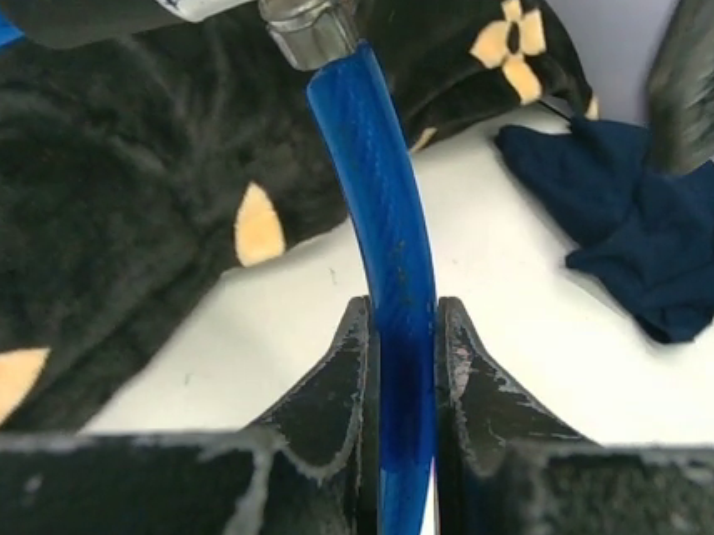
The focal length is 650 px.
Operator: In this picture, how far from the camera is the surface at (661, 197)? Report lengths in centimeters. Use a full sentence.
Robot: In this image, the depth of the surface at (661, 197) is roughly 57 cm.
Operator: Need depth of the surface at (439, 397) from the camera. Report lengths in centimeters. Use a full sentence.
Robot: In this image, the depth of the surface at (439, 397) is roughly 9 cm.
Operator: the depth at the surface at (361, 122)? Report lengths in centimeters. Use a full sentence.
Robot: Along the camera's viewing axis, the surface at (361, 122) is 9 cm out.
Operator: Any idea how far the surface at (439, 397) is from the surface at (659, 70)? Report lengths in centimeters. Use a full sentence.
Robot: The 3D distance between the surface at (439, 397) and the surface at (659, 70) comes to 5 cm.
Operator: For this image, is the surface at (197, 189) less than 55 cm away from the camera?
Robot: Yes
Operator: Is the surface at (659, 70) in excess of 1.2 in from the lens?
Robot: Yes
